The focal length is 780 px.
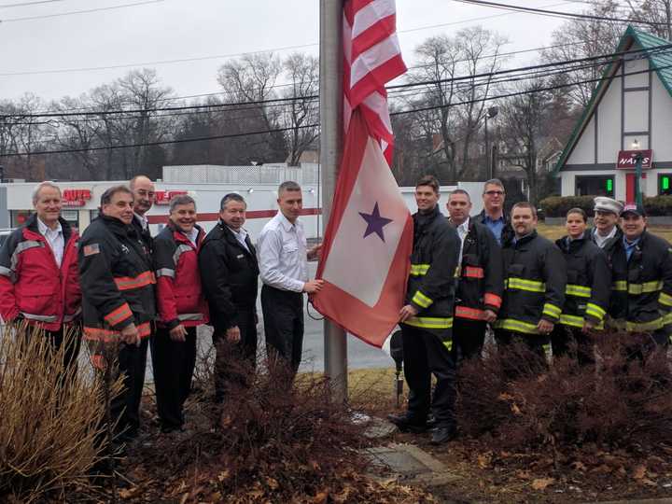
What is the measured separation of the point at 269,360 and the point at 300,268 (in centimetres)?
174

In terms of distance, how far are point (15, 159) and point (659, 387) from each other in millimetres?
64145

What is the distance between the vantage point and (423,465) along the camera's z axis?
19.0 feet

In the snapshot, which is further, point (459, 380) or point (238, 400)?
point (459, 380)

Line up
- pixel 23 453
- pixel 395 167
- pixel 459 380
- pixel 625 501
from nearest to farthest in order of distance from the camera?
pixel 23 453, pixel 625 501, pixel 459 380, pixel 395 167

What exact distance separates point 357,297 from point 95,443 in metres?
2.38

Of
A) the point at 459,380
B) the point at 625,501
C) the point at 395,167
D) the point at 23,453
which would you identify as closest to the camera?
the point at 23,453

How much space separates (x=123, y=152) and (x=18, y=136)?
7825mm

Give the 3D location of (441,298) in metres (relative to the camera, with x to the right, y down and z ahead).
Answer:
(0.86, 0.38, 6.39)

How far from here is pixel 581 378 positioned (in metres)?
5.70

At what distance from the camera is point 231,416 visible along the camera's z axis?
4.81m

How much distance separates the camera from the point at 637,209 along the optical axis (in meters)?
7.19

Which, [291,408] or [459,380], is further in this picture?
[459,380]

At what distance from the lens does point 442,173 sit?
6400cm

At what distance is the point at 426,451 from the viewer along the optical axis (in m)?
6.22

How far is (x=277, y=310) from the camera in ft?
22.0

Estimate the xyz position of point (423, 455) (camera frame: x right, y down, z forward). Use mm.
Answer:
(668, 1561, 5996)

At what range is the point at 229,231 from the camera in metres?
6.64

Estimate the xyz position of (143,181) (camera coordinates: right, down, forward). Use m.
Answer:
(-1.73, -0.63, 7.04)

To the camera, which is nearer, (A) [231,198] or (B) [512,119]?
(A) [231,198]

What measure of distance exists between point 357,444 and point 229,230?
2401 millimetres

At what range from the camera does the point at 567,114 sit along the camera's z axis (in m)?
64.0

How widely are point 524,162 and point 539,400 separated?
6513 cm
